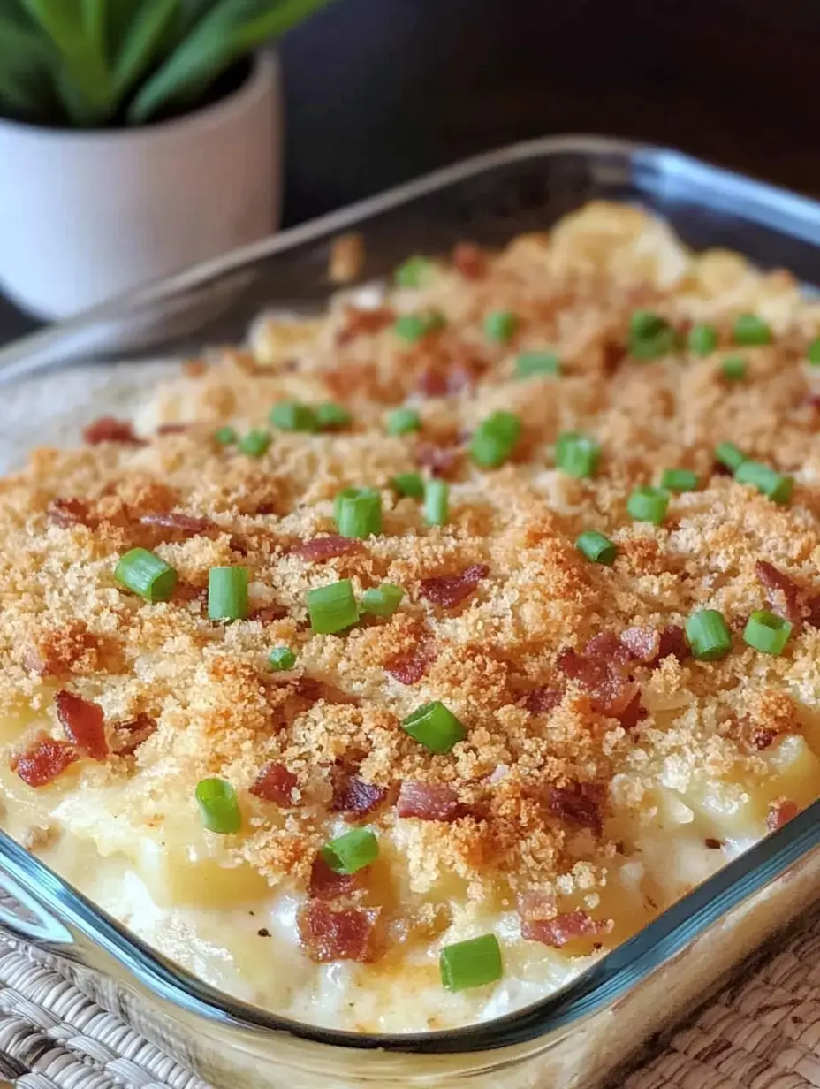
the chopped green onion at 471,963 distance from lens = 36 centimeters.
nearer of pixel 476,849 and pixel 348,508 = Pixel 476,849.
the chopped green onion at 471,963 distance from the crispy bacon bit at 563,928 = 2 centimeters.
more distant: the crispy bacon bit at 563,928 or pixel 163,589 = Pixel 163,589.
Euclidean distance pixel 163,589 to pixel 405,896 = 9 centimeters.
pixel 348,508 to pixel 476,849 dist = 10 centimeters.
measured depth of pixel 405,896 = 37 centimeters.
